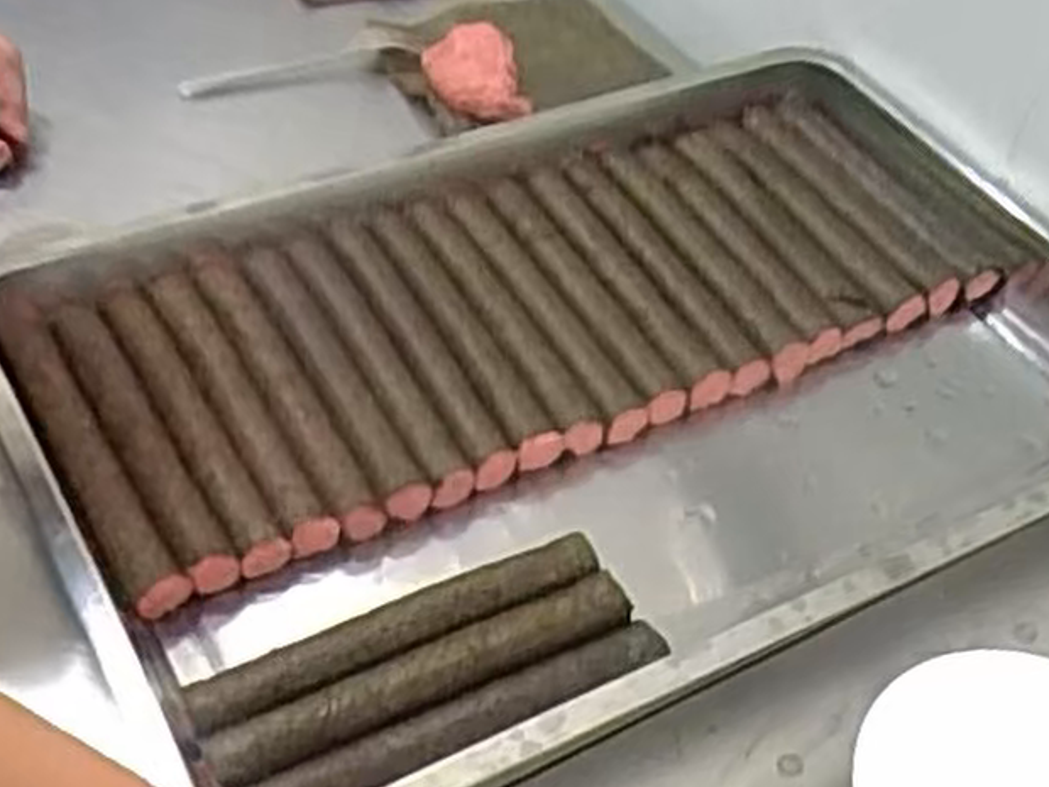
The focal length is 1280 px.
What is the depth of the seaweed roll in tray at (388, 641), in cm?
57.6
